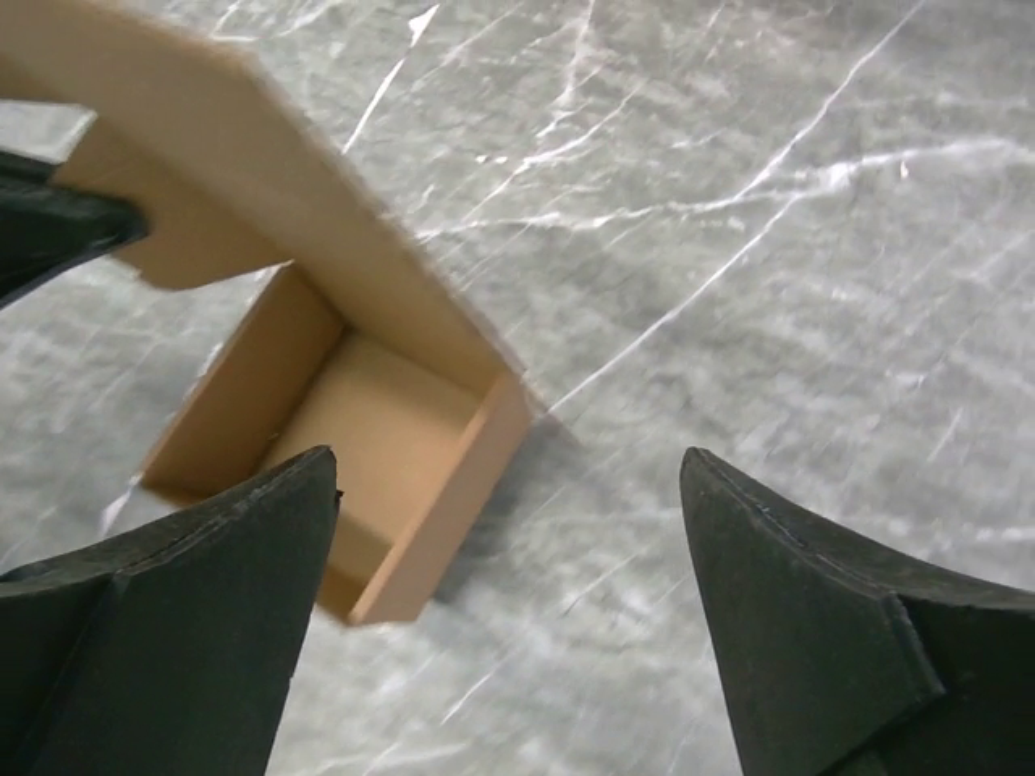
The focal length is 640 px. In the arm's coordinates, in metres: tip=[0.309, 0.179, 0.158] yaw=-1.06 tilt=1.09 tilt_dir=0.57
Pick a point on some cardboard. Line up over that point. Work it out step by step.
Cardboard: at (353, 356)
Where the gripper would land: (556, 492)
Gap right in the image ≈ -0.096 m
Gap up in the image ≈ 0.064 m
Image right, in the arm's axes = (cos(yaw), sin(yaw)) = (cos(-1.06), sin(-1.06)) = (0.489, -0.872)
Image up, in the arm's axes = (-sin(yaw), cos(yaw)) = (0.872, 0.489)
Move = gap right × image right + gap up × image up = -0.096 × (0.489, -0.872) + 0.064 × (0.872, 0.489) = (0.009, 0.115) m
New position = tip + move = (0.309, 0.179) + (0.009, 0.115) = (0.318, 0.294) m
Length of the move = √(0.009² + 0.115²) = 0.115 m
Lined up before the move (within 0.02 m)? 0.115 ≥ 0.02, so no
